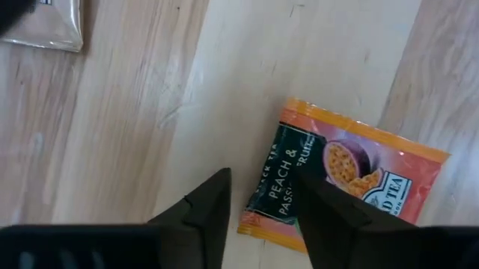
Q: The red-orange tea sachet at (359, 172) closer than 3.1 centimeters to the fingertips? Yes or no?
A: No
